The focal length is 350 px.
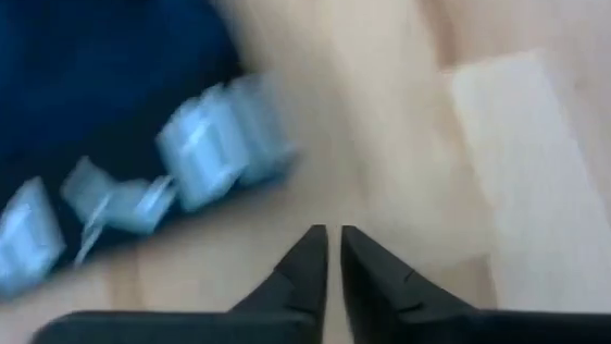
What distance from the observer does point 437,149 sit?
5.27 inches

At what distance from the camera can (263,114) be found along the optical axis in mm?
127

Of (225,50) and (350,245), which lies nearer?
(350,245)

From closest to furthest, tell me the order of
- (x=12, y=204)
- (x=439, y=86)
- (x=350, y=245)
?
(x=350, y=245) → (x=12, y=204) → (x=439, y=86)

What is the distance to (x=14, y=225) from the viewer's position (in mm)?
111

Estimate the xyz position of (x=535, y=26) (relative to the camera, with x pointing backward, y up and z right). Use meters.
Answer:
(-0.150, 0.062, 0.098)

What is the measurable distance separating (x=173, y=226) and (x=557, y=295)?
5.47 inches

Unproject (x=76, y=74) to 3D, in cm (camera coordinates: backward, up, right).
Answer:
(-12.5, 3.5, -8.1)

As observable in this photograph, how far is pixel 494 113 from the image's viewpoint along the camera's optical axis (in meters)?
0.139

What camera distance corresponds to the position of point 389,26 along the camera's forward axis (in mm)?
143

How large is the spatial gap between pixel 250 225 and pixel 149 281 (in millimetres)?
37

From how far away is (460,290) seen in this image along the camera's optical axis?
0.123 metres

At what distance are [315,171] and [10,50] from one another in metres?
0.117

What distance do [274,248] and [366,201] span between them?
3.7 cm

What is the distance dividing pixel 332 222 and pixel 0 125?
11.8cm

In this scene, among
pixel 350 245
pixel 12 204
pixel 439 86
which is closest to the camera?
pixel 350 245

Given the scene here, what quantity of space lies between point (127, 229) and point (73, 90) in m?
0.054

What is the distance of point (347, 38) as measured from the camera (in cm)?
14.0

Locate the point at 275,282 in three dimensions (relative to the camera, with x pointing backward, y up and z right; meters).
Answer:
(-0.068, -0.021, -0.006)

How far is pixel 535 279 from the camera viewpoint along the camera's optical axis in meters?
0.126

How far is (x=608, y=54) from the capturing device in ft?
0.495

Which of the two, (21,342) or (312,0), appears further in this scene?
(312,0)

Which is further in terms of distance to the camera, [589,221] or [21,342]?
[589,221]
